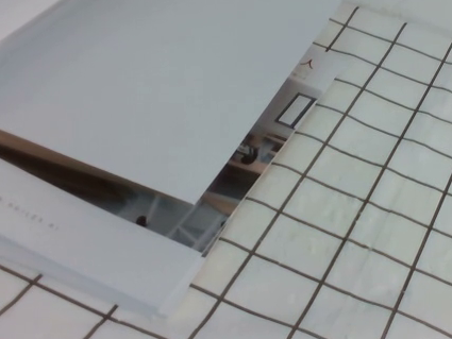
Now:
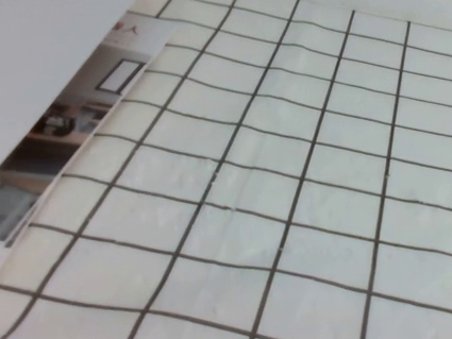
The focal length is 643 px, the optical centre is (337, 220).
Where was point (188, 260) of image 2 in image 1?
[330, 289]
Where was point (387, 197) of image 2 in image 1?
out of view
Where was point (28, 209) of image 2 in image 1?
[219, 227]
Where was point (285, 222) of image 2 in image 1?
[410, 267]
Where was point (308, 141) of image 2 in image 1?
[441, 191]
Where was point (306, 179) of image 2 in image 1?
[433, 228]
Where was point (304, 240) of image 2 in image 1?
[423, 287]
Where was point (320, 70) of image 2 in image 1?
out of view
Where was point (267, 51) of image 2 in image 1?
[418, 93]
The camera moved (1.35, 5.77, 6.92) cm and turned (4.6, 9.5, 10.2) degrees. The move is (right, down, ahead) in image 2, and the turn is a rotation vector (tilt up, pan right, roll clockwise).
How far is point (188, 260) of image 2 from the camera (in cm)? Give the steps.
Match in image 1: (330, 289)
Lens distortion: small
With the camera's turn undone = (330, 289) rotated by (-4.6, -9.5, -10.2) degrees = (239, 353)
Disparity in y = 353 - 260 = 93 px
Pixels from centre = 353 - 220 = 133 px
Depth = (focal length · move down - pixels from centre · move ahead) / disparity = (643 · 5.77 - 133 · 6.92) / 93 = (3710.11 - 920.36) / 93 = 2789.75 / 93 = 30.0 cm
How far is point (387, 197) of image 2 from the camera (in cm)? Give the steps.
Match in image 1: out of view, so can't triangulate
Depth by eye ≈ 36.2 cm
